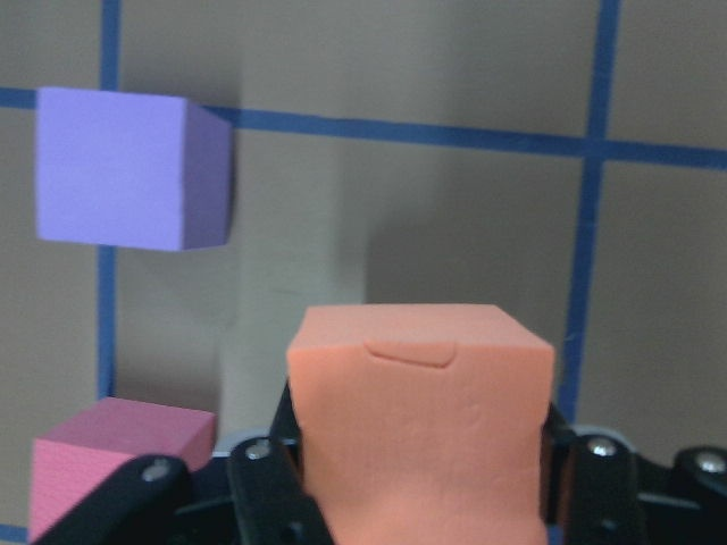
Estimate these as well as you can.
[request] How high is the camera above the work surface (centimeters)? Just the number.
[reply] 26.4
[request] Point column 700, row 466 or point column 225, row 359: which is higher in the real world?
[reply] point column 700, row 466
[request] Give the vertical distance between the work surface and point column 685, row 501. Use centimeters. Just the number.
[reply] 16.2
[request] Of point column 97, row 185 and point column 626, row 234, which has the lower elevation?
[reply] point column 626, row 234
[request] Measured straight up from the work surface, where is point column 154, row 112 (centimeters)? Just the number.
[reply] 6.1
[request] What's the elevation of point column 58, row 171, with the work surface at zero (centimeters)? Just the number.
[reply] 6.1
